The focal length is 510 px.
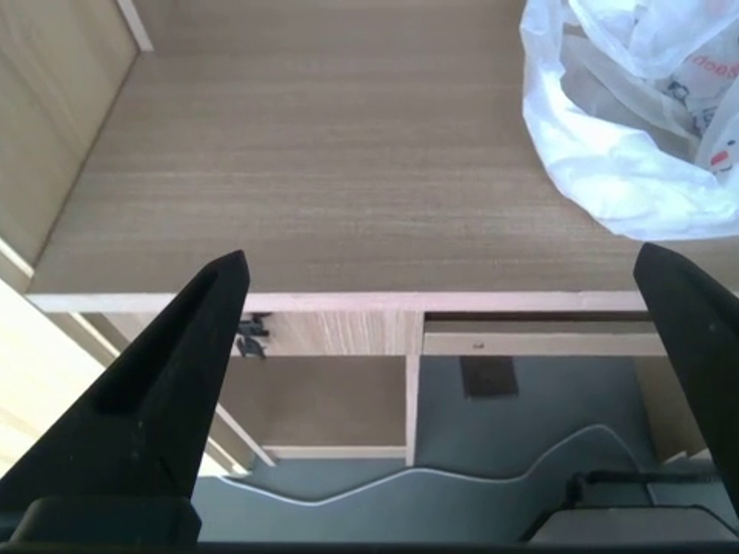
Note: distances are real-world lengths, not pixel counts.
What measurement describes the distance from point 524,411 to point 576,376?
0.494 feet

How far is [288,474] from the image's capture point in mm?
1015

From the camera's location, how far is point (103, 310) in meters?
0.418

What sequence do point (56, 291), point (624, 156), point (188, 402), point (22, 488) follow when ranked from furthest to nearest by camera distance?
point (56, 291)
point (624, 156)
point (188, 402)
point (22, 488)

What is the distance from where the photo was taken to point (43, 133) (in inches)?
17.26

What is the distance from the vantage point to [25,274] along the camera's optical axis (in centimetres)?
42.4

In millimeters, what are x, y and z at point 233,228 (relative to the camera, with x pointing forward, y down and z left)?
(434, -40, 114)

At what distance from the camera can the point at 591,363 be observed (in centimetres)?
110.6

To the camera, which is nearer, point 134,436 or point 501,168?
point 134,436

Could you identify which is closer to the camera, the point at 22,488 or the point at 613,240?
the point at 22,488

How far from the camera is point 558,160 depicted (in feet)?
1.341

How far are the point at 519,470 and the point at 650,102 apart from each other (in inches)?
29.59

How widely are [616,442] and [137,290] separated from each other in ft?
3.209

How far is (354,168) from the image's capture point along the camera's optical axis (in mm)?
469

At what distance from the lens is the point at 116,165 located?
1.585ft

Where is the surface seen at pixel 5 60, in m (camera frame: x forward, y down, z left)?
(0.398, -0.165, 0.277)

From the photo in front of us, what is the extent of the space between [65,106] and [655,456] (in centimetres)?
113.1

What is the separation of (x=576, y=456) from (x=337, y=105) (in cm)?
85.4

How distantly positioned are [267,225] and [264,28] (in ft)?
1.018

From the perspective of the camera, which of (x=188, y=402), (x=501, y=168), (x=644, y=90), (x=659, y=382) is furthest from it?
(x=659, y=382)

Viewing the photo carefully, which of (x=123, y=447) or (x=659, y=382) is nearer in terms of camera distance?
(x=123, y=447)

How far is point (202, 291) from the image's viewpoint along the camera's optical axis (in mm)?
110

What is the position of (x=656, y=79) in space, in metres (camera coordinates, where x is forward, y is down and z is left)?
(0.513, -0.207, -0.301)
